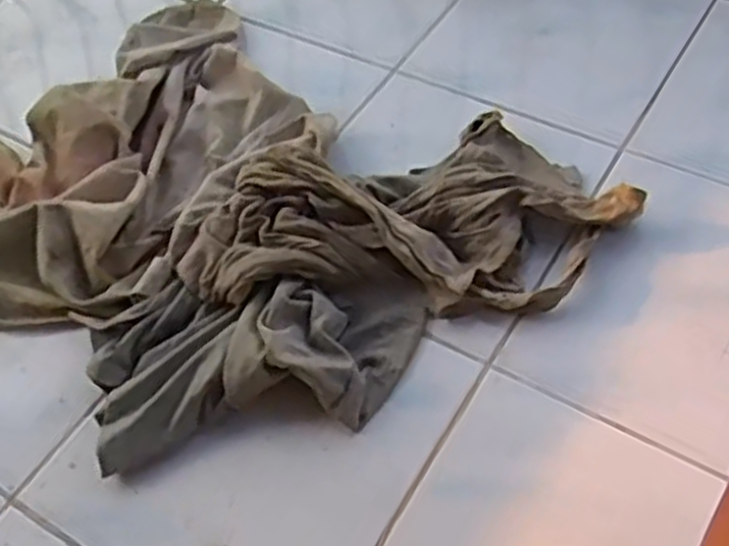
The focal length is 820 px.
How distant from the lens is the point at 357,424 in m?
0.73

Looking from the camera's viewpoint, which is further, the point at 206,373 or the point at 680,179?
the point at 680,179

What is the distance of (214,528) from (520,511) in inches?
9.98

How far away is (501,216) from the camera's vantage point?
779mm

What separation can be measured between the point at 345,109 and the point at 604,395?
57.7 cm

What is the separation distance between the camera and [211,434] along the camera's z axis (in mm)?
746

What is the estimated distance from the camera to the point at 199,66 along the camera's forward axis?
40.34 inches

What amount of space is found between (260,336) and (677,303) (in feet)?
1.28

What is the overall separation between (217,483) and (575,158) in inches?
19.98

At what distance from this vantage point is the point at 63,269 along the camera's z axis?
0.83 m

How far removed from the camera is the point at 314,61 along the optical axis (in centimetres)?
108.9

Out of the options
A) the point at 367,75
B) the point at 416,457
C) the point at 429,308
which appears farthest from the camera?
the point at 367,75

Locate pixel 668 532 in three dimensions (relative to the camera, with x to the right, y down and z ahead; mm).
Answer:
(241, 205, 637)

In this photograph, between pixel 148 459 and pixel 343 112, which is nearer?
pixel 148 459

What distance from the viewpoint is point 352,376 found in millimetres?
732

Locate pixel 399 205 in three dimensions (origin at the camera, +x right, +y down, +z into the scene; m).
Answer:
(0.036, -0.068, 0.820)

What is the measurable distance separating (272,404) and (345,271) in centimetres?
13.7

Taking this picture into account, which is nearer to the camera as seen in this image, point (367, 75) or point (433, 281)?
point (433, 281)

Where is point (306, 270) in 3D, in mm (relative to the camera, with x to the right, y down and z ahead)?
(-52, -3, 773)

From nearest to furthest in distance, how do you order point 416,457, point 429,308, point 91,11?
point 416,457 → point 429,308 → point 91,11

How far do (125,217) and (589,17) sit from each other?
69.7cm

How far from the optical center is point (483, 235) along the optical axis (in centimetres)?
78.4

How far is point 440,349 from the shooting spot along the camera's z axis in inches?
30.12
